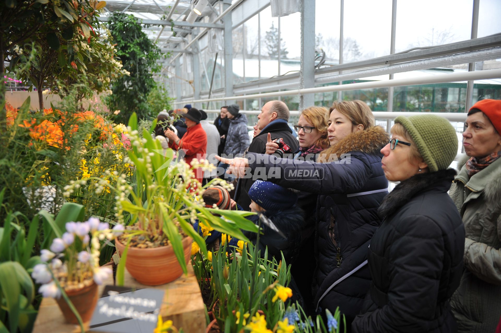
The segment joining the blue knit hat with pattern near (272, 195) and the terracotta flower pot near (155, 263) has a length of eighty-seven centimetres.
The camera sees the blue knit hat with pattern near (272, 195) at a depth of one hundred ninety-four centimetres.
In camera coordinates, the terracotta flower pot near (155, 263) has a depth of one hundred eighteen centimetres.
Weighing the spot at (324, 183) against the potted plant near (164, 211) for camera distance, the nearer is the potted plant near (164, 211).
The 3D distance between the potted plant near (164, 211) and the spot at (324, 183) comes to seventy-eight centimetres.
The spot at (302, 262) and the spot at (337, 266) are forty-three centimetres apart.
From the lens, the spot at (481, 145) is about one hundred eighty centimetres away.
The spot at (302, 262) has a depth from the camera of two hundred twenty-eight centimetres.
